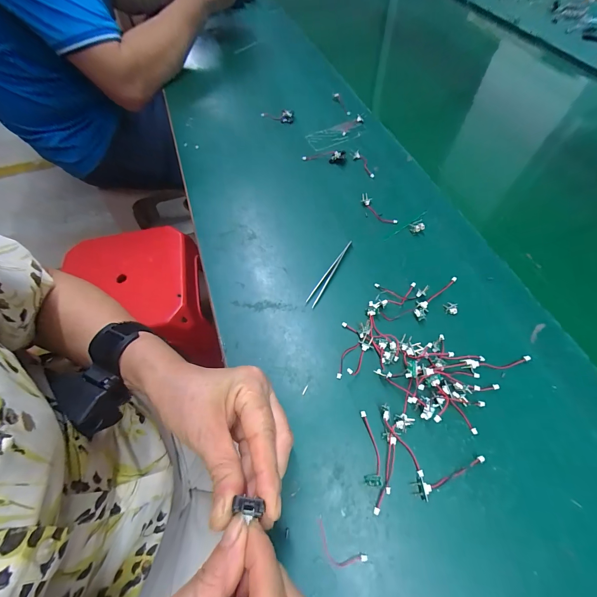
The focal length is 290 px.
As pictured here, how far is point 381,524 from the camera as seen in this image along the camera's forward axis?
0.227 meters

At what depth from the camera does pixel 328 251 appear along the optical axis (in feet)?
1.155

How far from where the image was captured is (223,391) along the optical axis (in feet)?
0.701

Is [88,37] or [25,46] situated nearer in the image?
[88,37]

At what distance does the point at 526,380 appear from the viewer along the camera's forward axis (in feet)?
0.911

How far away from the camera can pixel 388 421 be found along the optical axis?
25.6 cm

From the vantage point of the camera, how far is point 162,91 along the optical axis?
2.001 feet

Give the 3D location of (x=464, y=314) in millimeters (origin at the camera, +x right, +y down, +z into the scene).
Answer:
(185, 17, 314)

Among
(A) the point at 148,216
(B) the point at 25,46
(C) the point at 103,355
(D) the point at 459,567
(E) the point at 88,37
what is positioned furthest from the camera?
(A) the point at 148,216

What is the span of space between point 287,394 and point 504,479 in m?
0.199

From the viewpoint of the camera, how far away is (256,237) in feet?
1.253

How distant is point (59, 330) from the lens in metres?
0.292

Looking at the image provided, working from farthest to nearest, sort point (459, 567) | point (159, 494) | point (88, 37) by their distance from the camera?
point (88, 37)
point (159, 494)
point (459, 567)

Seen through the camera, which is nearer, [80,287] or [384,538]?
[384,538]

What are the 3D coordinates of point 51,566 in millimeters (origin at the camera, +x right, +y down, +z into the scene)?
(-145, 157, 172)

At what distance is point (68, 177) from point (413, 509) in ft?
7.464

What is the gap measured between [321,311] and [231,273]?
0.121 meters

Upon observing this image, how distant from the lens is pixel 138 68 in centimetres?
60.3

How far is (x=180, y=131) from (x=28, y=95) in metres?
0.504

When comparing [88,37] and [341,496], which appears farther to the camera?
[88,37]

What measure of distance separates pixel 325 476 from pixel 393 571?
0.078m

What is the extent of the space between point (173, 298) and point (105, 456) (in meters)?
0.422

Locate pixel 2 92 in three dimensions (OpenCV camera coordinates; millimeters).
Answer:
(-711, -497, 702)
